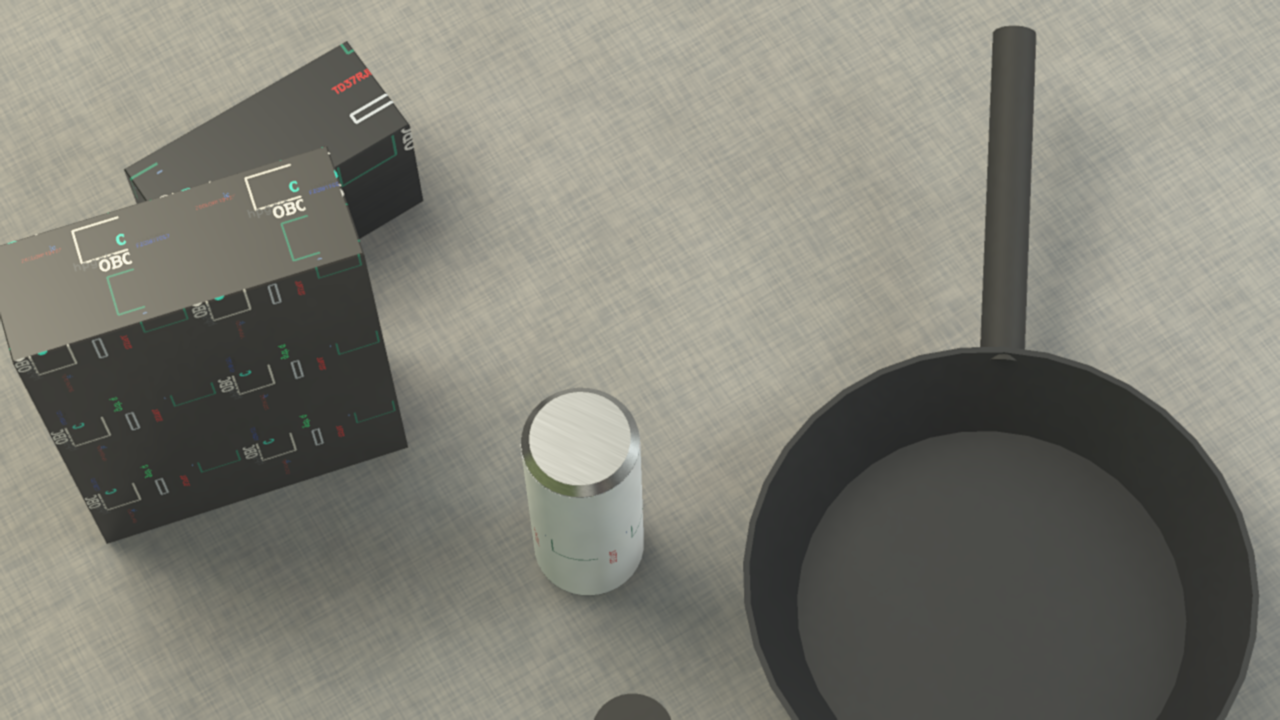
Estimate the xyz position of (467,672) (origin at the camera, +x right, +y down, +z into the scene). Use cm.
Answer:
(-8.2, 14.9, 132.5)

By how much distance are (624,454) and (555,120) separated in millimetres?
284

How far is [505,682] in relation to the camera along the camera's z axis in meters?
1.322

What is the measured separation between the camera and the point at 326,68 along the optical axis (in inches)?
54.09

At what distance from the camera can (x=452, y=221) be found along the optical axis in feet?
4.683

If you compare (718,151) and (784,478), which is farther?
(718,151)

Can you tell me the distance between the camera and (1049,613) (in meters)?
1.329

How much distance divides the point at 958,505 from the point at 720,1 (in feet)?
1.027

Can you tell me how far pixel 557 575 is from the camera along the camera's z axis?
1.323 m

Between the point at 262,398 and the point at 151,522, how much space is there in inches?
4.66

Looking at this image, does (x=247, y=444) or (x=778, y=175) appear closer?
(x=247, y=444)

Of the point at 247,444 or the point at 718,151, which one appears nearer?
the point at 247,444

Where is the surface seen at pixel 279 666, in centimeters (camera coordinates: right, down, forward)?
(-17.2, 14.7, 132.7)

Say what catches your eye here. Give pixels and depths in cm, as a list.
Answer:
- pan (999,522): 134.9 cm
- box (203,344): 120.6 cm

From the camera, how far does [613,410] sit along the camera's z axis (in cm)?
123.5

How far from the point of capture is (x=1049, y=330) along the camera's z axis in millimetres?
1396

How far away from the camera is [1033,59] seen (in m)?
1.385

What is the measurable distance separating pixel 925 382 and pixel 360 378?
0.904ft
